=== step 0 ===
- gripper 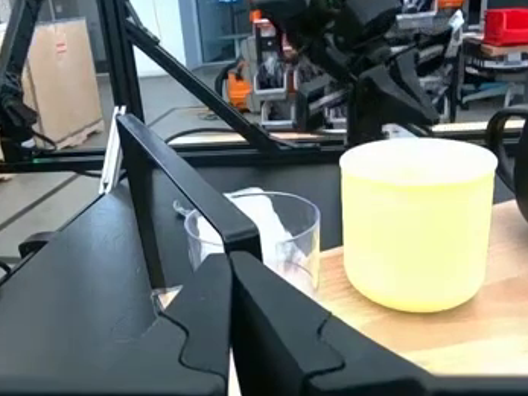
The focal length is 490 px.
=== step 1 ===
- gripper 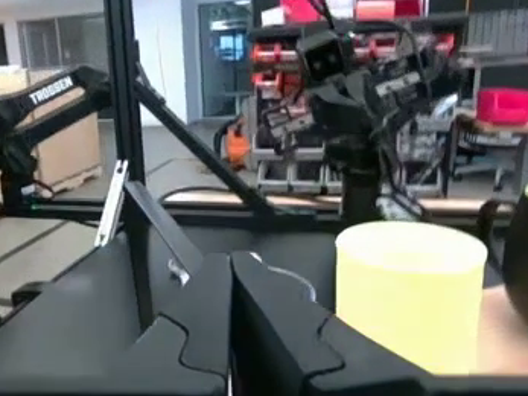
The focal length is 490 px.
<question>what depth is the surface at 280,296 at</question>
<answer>8.3 cm</answer>
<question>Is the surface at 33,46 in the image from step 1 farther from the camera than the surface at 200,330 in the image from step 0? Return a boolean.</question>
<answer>true</answer>
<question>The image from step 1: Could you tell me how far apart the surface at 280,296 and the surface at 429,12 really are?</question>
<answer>411.0 cm</answer>
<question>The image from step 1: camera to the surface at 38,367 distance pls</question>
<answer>40.6 cm</answer>
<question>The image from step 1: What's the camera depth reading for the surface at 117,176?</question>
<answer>74.4 cm</answer>
